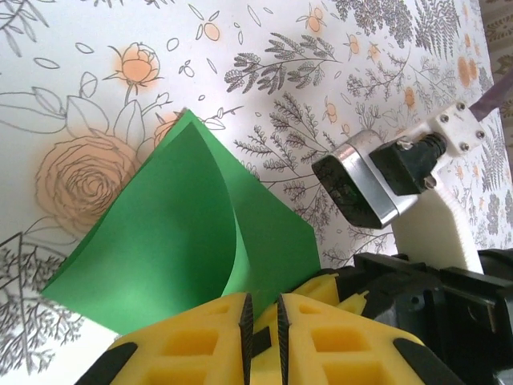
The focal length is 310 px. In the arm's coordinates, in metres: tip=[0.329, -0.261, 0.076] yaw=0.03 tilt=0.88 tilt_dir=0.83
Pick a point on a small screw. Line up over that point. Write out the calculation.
Small screw: pixel (403, 142)
Where the gripper would land: (189, 287)
Gap right in the image ≈ 0.061 m
Gap up in the image ≈ 0.057 m
Image right, in the arm's axes = (cos(yaw), sin(yaw)) = (cos(0.03), sin(0.03)) = (1.000, 0.030)
Image up, in the arm's axes = (-sin(yaw), cos(yaw)) = (-0.030, 1.000)
Move = gap right × image right + gap up × image up = 0.061 × (1.000, 0.030) + 0.057 × (-0.030, 1.000) = (0.059, 0.059) m
Goal = tip + move = (0.329, -0.261) + (0.059, 0.059) = (0.388, -0.202) m
Distance to move = √(0.059² + 0.059²) = 0.083 m
Lined up before the move (within 0.02 m)? 0.083 ≥ 0.02, so no
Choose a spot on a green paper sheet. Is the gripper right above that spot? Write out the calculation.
Green paper sheet: pixel (166, 228)
Where the gripper would land: (189, 287)
Gap right in the image ≈ -0.010 m
Gap up in the image ≈ 0.024 m
Image right, in the arm's axes = (cos(yaw), sin(yaw)) = (cos(0.03), sin(0.03)) = (1.000, 0.030)
Image up, in the arm's axes = (-sin(yaw), cos(yaw)) = (-0.030, 1.000)
Move = gap right × image right + gap up × image up = -0.010 × (1.000, 0.030) + 0.024 × (-0.030, 1.000) = (-0.011, 0.024) m
Goal = tip + move = (0.329, -0.261) + (-0.011, 0.024) = (0.318, -0.237) m
Distance to move = √((-0.011)² + 0.024²) = 0.026 m
Lined up (within 0.02 m)? 0.026 ≥ 0.02, so no
